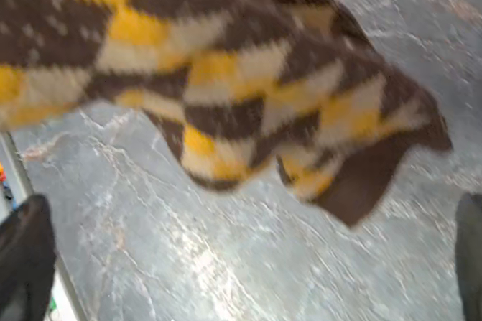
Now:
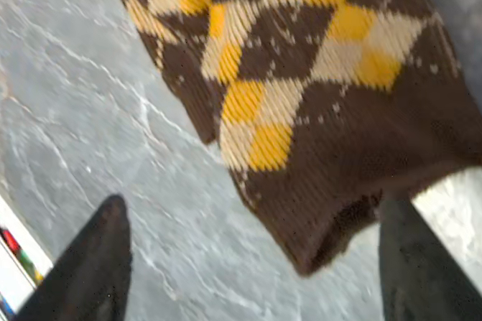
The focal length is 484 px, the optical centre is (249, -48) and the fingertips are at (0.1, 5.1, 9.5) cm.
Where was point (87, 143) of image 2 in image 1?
[178, 300]
